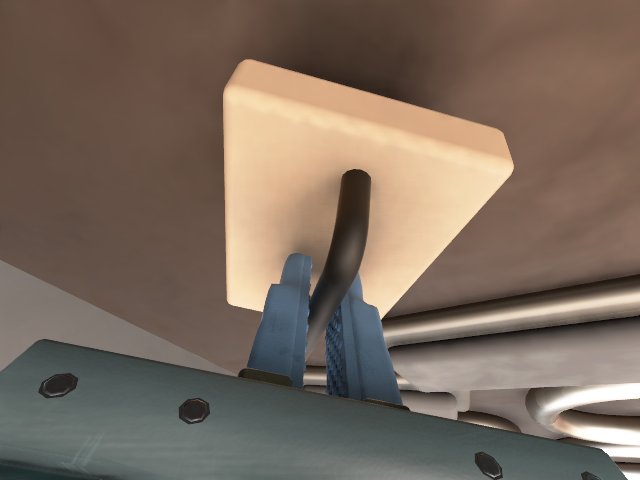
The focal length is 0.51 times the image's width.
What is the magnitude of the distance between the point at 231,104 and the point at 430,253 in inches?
3.61

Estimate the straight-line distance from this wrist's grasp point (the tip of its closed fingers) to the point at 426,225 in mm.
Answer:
53

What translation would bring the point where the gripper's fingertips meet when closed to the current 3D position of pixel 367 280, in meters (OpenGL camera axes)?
(0.023, -0.002, -0.007)

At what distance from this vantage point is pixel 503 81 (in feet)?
0.452

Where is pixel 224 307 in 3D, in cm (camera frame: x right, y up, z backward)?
(-9.5, -6.7, -33.7)

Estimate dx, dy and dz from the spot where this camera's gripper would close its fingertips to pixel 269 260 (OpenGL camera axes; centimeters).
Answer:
(-2.3, 0.8, -0.4)

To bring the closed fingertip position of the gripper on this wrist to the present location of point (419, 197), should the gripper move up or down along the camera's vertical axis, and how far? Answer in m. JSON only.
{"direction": "up", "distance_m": 0.031}

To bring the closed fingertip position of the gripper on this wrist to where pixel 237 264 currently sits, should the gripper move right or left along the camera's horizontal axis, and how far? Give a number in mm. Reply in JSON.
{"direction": "left", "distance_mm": 39}

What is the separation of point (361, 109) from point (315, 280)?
0.088m

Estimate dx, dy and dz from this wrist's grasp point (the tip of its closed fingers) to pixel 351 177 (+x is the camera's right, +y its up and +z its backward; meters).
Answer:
(0.010, 0.037, 0.046)

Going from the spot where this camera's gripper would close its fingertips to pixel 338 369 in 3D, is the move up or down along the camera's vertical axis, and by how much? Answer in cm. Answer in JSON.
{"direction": "down", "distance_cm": 2.0}

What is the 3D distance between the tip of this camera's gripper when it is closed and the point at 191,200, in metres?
0.117

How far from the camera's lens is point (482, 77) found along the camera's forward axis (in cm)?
13.8

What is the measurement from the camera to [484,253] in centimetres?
22.0

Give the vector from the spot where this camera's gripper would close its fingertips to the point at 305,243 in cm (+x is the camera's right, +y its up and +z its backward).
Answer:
(-0.6, 1.6, 1.0)

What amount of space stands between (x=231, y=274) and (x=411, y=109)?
0.114m

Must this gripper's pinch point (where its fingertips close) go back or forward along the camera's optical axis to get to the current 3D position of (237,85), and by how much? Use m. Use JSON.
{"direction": "back", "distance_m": 0.058}

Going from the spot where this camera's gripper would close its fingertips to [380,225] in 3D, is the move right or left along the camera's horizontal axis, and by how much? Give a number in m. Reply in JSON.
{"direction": "right", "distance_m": 0.023}

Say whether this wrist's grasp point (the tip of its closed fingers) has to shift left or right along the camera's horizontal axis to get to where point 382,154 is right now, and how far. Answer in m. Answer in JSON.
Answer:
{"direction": "right", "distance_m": 0.019}

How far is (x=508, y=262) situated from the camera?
0.224 metres
